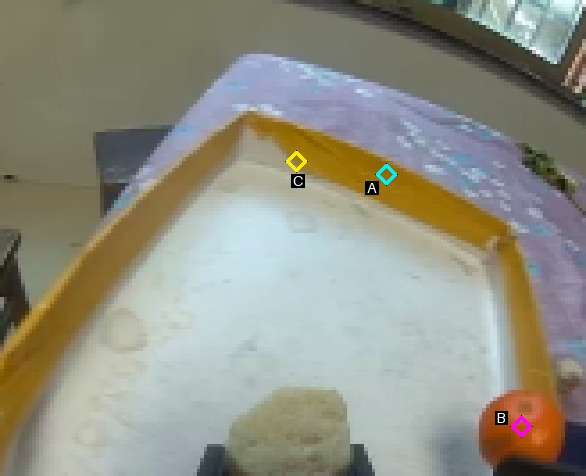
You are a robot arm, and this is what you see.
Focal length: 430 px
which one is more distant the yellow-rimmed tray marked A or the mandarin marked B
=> The yellow-rimmed tray.
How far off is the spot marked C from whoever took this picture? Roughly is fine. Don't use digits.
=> Thirteen inches.
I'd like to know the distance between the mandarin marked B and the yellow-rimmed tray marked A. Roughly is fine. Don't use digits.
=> Nine inches.
